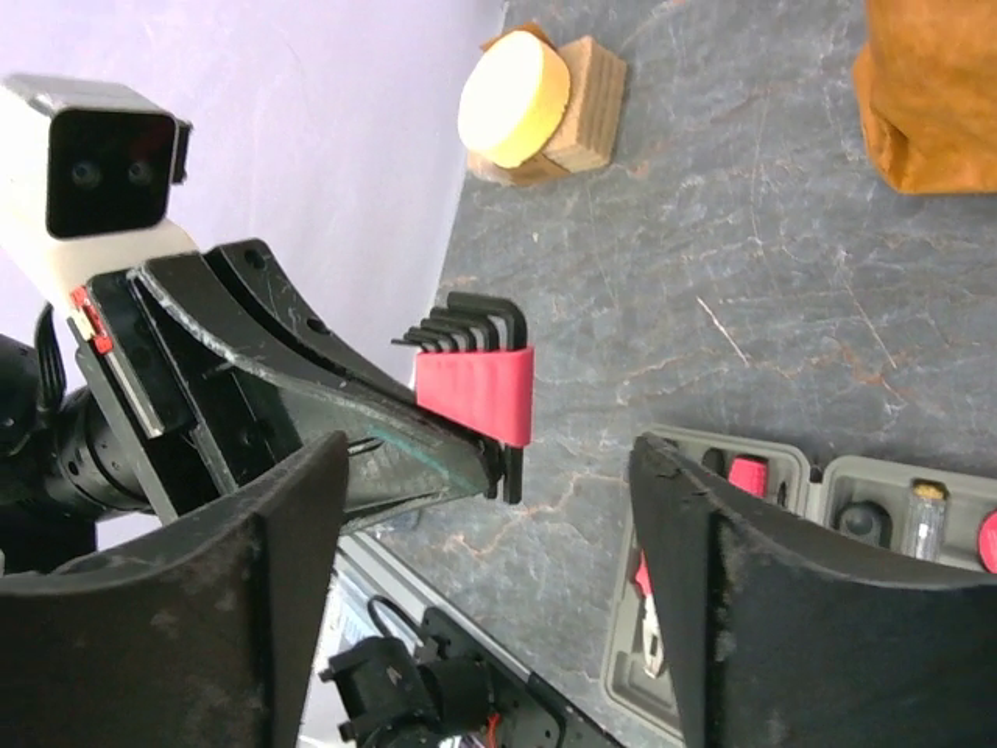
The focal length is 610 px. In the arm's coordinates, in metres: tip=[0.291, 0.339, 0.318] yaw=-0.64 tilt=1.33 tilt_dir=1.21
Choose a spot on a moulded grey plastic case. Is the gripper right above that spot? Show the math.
Moulded grey plastic case: pixel (852, 479)
Spot straight below the gripper: (877, 514)
Gap right in the image ≈ -0.012 m
Gap up in the image ≈ 0.021 m
Image right, in the arm's axes = (cos(yaw), sin(yaw)) = (cos(-0.64), sin(-0.64)) = (0.802, -0.597)
Image up, in the arm's axes = (-sin(yaw), cos(yaw)) = (0.597, 0.802)
Move = gap right × image right + gap up × image up = -0.012 × (0.802, -0.597) + 0.021 × (0.597, 0.802) = (0.003, 0.024) m
Goal = tip + move = (0.291, 0.339) + (0.003, 0.024) = (0.294, 0.363) m
Length of the move = √(0.003² + 0.024²) = 0.024 m
Lined up (within 0.02 m)? 0.024 ≥ 0.02, so no
